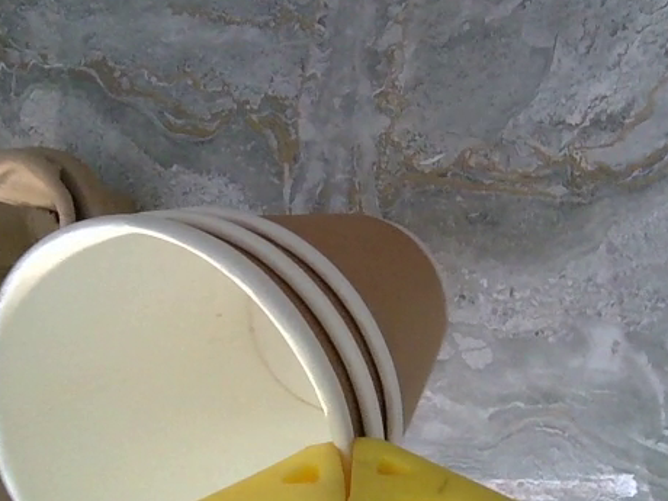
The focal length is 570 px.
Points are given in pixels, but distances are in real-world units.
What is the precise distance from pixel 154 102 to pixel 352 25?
103 mm

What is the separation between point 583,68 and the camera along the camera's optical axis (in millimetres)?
193

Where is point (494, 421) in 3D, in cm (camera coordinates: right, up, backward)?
(6.3, -6.8, -22.1)

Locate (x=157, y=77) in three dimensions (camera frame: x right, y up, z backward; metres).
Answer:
(-0.082, 0.080, -0.265)

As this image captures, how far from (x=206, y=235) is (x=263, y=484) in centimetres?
4.1

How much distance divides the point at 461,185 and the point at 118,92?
0.563ft

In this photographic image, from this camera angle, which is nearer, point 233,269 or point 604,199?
point 233,269

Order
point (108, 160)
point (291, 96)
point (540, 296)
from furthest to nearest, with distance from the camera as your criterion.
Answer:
point (108, 160) > point (291, 96) > point (540, 296)

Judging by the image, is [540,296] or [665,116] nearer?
[665,116]

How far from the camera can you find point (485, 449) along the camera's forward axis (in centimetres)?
22.4

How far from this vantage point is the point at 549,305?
207mm

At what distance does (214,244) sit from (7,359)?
0.06 meters

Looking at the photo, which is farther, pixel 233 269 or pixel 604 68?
pixel 604 68

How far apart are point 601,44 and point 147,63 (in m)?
0.19

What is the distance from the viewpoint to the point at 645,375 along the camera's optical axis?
0.647ft

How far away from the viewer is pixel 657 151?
187 mm

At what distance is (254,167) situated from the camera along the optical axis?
250 mm

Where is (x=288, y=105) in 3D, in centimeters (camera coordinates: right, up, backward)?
(-1.9, 6.1, -23.9)

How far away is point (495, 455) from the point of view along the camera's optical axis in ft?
0.73

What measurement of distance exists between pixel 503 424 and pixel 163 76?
212 mm

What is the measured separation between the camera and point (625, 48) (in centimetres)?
18.8

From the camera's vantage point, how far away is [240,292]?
6.93 inches

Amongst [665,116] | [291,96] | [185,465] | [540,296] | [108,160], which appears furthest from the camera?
[108,160]
